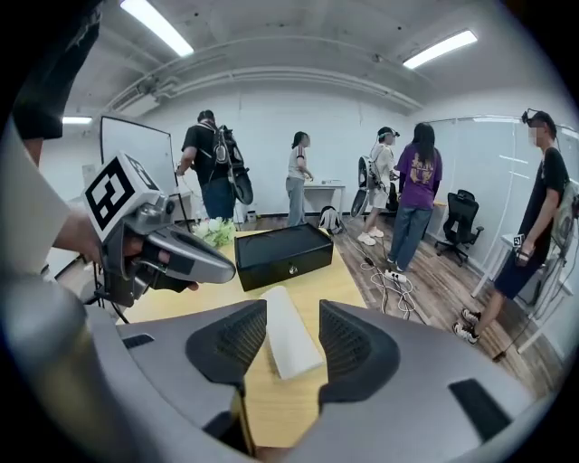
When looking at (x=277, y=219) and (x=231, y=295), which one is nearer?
(x=231, y=295)

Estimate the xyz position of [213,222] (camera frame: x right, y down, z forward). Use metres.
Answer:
(-0.304, -0.042, 0.480)

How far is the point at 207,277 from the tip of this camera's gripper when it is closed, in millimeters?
96

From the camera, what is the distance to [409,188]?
1137mm

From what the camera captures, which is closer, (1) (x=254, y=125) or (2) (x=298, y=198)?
(2) (x=298, y=198)

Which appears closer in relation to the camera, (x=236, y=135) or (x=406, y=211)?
(x=406, y=211)

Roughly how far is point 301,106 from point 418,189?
2.680 meters

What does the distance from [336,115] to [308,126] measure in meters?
0.678

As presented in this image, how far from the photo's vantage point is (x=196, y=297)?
0.288 metres

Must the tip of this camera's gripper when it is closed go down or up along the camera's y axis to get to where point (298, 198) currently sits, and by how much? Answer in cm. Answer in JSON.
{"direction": "up", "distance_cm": 53.7}

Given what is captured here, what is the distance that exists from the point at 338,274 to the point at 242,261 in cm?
25.3

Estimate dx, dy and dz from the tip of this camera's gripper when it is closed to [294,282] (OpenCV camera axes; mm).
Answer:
(11, 74, 232)

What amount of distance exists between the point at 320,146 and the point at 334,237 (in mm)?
1945

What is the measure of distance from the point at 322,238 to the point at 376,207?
183.3cm

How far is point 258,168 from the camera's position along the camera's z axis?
8.796ft

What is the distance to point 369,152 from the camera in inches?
106.42

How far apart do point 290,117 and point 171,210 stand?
3171 mm

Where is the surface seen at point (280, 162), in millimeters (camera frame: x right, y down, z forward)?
(-251, -1472, 2672)

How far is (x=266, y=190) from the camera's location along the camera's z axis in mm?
2899

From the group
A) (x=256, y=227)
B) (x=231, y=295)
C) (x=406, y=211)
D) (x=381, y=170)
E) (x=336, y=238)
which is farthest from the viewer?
(x=256, y=227)

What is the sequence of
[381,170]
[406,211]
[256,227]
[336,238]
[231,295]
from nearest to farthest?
[231,295]
[406,211]
[381,170]
[336,238]
[256,227]

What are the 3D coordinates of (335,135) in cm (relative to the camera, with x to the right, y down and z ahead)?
(90.3, -209.6, 251.5)

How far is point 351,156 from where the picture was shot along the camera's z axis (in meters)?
2.725

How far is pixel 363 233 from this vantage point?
210.6 centimetres

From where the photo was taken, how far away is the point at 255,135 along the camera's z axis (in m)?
2.391

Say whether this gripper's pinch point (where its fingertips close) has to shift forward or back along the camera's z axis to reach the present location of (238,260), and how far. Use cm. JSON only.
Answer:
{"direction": "forward", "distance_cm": 18.3}

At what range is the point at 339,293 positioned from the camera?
0.990 feet
